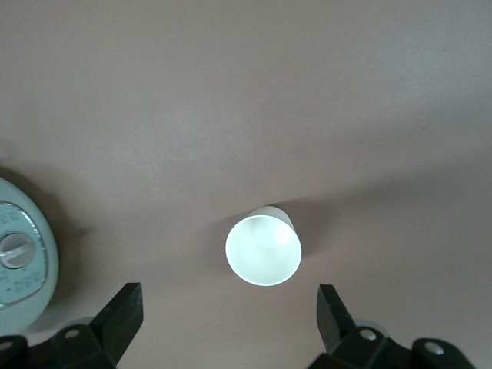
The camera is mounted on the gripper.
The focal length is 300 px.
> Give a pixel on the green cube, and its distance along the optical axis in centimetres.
No green cube visible
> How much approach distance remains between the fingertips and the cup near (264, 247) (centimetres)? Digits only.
22.1
